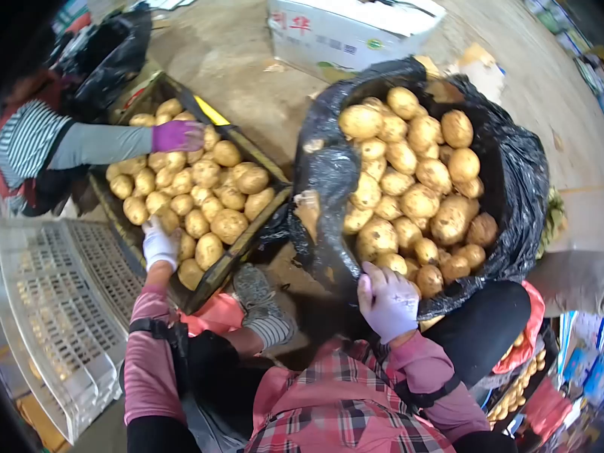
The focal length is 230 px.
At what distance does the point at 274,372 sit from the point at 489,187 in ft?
2.092

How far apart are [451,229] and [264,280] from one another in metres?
0.523

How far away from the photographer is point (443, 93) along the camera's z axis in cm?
37.9

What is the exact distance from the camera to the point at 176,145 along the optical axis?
0.497 meters

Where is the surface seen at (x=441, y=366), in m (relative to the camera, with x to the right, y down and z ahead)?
(0.220, 0.224, 0.272)

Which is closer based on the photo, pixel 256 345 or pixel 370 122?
pixel 370 122

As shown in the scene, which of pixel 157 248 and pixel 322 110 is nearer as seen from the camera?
pixel 322 110

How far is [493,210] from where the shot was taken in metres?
0.402

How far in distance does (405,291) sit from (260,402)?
1.094 ft

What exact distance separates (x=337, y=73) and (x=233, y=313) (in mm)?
812

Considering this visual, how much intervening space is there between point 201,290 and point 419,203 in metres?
0.533

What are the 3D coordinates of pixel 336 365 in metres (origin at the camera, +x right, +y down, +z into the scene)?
(0.064, 0.276, 0.400)

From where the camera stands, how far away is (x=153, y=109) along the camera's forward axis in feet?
1.848

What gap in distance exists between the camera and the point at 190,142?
0.509 m

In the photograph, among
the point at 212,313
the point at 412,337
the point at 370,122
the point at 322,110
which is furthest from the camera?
the point at 212,313

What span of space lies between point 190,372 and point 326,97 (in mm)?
535

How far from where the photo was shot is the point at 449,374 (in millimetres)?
266

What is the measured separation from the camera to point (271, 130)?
0.710 metres

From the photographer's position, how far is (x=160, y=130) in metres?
0.463

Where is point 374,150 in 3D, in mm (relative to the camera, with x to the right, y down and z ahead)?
(150, -165, 459)

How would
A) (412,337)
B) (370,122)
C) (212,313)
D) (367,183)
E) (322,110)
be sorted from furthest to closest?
(212,313)
(367,183)
(370,122)
(322,110)
(412,337)

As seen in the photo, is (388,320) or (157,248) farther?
(157,248)

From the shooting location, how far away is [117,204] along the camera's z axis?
52.6 cm
